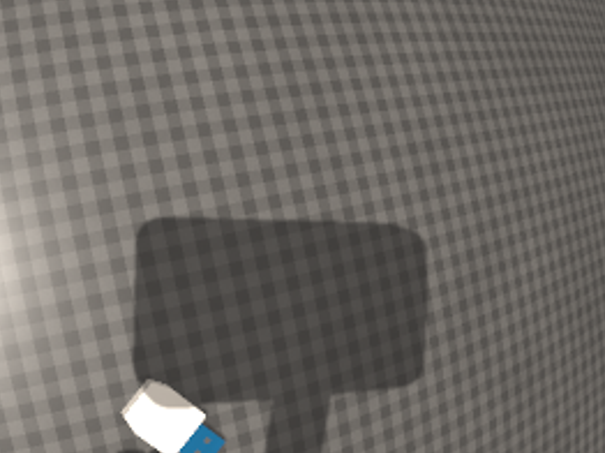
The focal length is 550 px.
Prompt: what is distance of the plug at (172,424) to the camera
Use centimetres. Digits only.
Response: 15.9

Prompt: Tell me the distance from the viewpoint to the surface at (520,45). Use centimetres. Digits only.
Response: 27.3

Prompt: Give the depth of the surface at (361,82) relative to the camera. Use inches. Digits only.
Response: 8.6

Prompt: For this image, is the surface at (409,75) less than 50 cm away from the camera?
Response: yes

